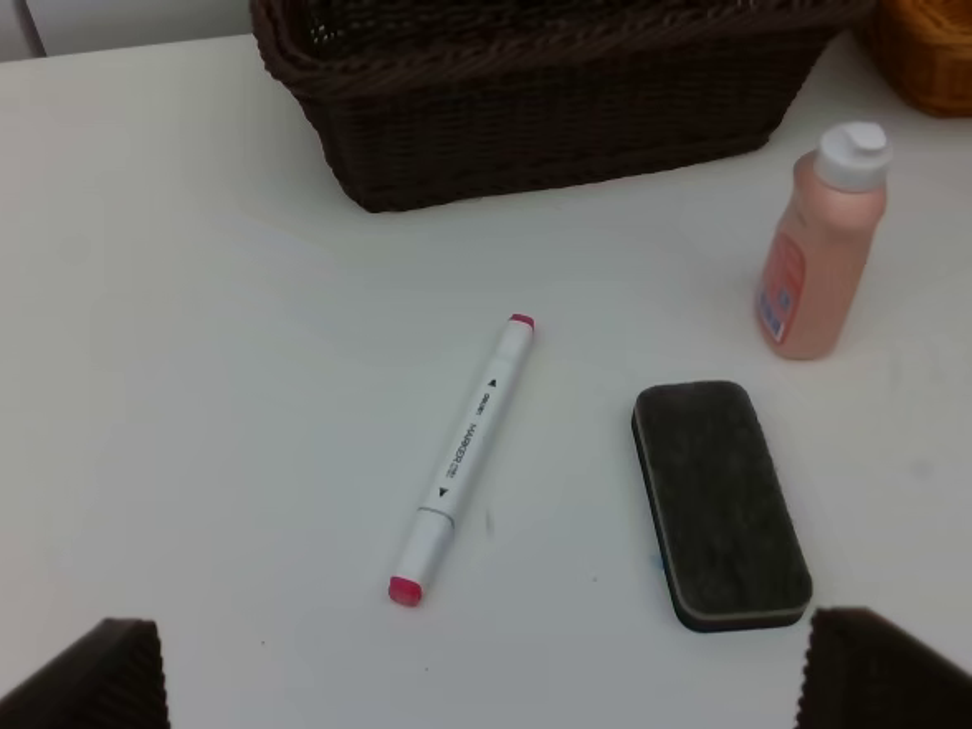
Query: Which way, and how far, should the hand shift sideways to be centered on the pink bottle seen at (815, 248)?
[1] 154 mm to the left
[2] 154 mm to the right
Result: 2
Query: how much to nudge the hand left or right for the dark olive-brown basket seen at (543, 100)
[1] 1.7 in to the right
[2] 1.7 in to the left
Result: 1
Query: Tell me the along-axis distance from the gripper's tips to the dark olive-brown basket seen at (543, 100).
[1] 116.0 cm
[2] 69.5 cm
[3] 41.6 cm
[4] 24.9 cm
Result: 3
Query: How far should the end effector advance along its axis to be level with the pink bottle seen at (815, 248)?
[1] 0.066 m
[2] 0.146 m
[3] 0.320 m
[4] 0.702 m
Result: 3
